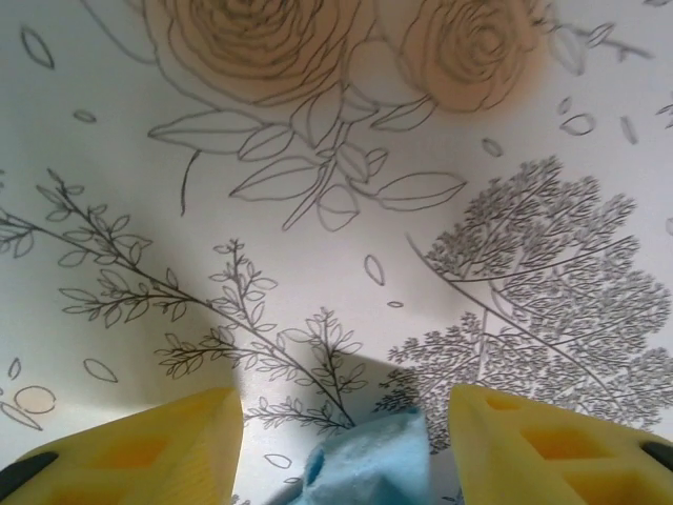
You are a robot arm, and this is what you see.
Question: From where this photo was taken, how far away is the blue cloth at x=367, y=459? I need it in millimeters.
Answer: 99 millimeters

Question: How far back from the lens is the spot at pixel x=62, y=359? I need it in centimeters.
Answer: 8.3 centimeters

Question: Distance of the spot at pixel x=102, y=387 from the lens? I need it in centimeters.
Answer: 8.8 centimeters

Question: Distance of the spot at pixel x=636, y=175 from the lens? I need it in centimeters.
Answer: 10.3 centimeters

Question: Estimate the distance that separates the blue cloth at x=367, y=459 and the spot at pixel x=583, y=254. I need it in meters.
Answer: 0.077 meters

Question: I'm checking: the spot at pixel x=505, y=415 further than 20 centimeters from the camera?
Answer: no

